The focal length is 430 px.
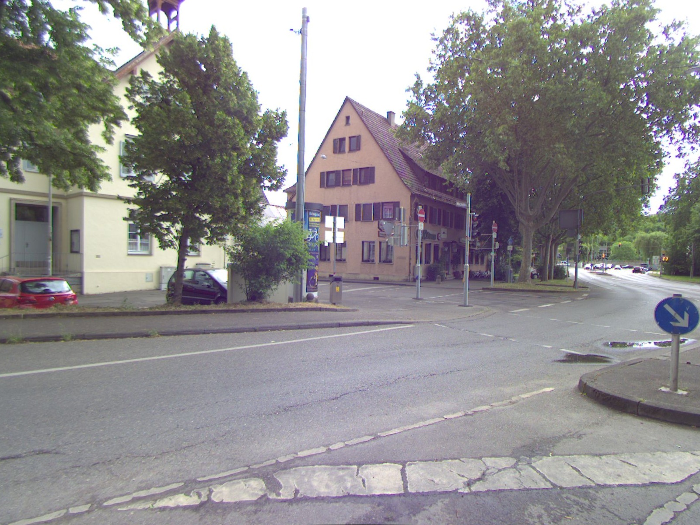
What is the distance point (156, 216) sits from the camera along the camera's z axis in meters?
11.3

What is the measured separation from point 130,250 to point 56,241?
3.43m

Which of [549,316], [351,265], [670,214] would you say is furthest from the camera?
[670,214]

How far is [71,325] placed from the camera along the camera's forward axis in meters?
8.13

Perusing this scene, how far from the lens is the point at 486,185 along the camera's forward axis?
38266 mm

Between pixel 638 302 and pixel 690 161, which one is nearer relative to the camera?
pixel 638 302

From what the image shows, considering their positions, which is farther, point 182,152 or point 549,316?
point 549,316

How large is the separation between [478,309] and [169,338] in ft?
30.7

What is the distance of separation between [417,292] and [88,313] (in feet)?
49.1

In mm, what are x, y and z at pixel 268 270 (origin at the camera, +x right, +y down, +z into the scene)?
(-2289, 210, 12205)

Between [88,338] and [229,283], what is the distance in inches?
241

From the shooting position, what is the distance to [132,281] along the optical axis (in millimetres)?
22397

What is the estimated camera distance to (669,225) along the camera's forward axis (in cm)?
7438

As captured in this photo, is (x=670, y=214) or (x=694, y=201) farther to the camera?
(x=670, y=214)

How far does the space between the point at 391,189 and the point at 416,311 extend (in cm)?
2122

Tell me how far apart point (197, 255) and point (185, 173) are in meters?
14.0

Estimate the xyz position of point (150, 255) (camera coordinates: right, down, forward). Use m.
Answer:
(-10.51, -0.36, 23.07)

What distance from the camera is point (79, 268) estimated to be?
20783 mm

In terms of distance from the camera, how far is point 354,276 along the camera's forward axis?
34472 millimetres

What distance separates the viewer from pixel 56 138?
12.6 m

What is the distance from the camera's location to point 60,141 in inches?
498

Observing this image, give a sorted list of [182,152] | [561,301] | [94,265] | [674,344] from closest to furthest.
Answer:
[674,344] → [182,152] → [561,301] → [94,265]

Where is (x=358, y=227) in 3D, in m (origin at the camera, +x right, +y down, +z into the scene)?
(0.70, -2.74, 34.72)
